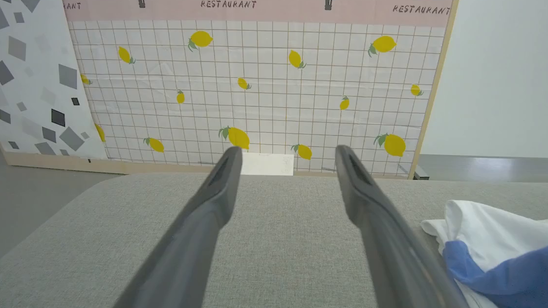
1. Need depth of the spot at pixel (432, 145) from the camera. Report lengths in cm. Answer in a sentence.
The z-distance from the camera to the spot at pixel (432, 145) is 108.8 centimeters.
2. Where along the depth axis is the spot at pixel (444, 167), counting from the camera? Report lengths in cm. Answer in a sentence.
The spot at pixel (444, 167) sits 114.7 centimeters from the camera.
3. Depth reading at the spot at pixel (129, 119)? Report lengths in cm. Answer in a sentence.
The camera sees the spot at pixel (129, 119) at a depth of 96.1 centimeters.
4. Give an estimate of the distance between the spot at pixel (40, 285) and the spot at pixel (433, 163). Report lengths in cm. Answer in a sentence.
The spot at pixel (40, 285) and the spot at pixel (433, 163) sit about 135.2 centimeters from each other.
